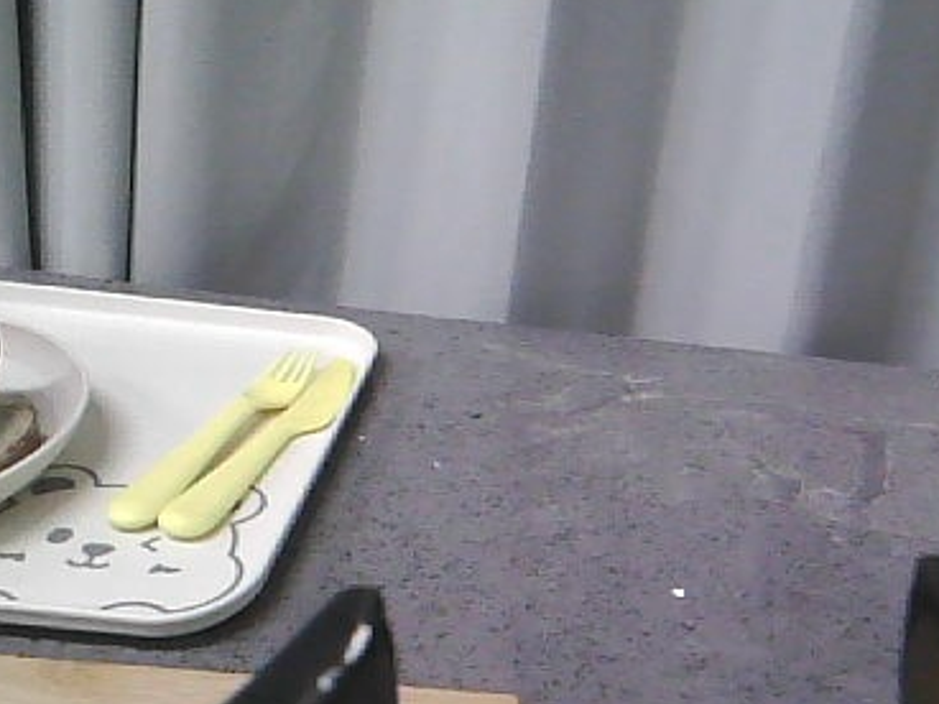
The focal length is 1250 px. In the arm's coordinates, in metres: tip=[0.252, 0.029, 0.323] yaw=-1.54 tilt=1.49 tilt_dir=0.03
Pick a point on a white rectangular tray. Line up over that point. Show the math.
White rectangular tray: at (44, 562)
Going straight down, the gripper lands: below the image
Offset right in the image ~ -0.214 m
Offset up in the image ~ 0.304 m
Image right, in the arm's axes = (cos(yaw), sin(yaw)) = (cos(-1.54), sin(-1.54)) = (0.031, -1.000)
Image up, in the arm's axes = (-sin(yaw), cos(yaw)) = (1.000, 0.031)
Move = offset right * image right + offset up * image up = -0.214 * (0.031, -1.000) + 0.304 * (1.000, 0.031) = (0.297, 0.223) m
New position = tip + move = (0.252, 0.029) + (0.297, 0.223) = (0.549, 0.252) m
Distance to move = sqrt(0.297**2 + 0.223**2) = 0.371 m
Already lined up (within 0.02 m)? 0.371 >= 0.02, so no
